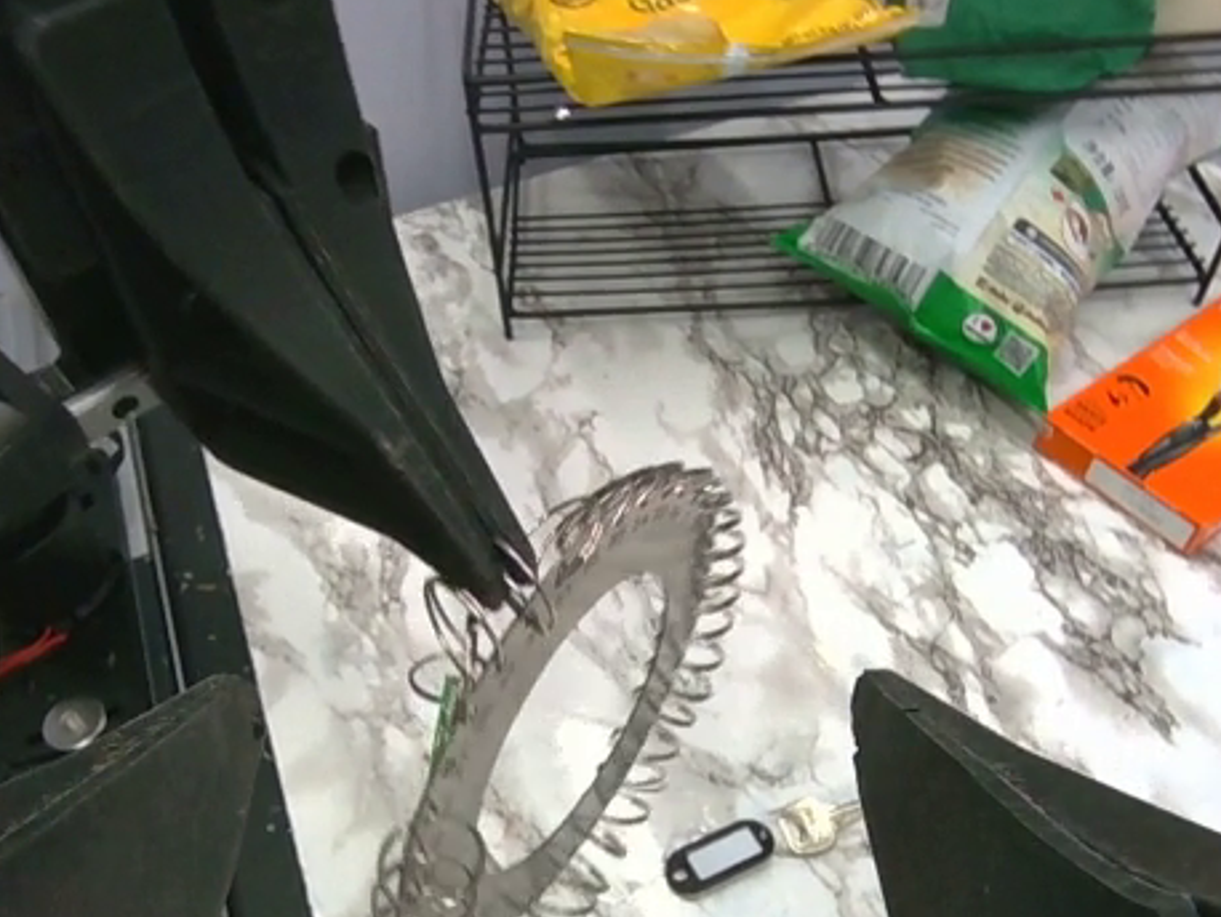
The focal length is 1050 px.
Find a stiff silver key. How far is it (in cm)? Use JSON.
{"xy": [811, 822], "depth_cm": 45.1}
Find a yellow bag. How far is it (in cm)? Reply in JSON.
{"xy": [633, 6], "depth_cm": 54.3}
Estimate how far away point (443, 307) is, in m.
0.682
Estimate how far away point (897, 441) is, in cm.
58.3
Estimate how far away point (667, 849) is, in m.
0.450
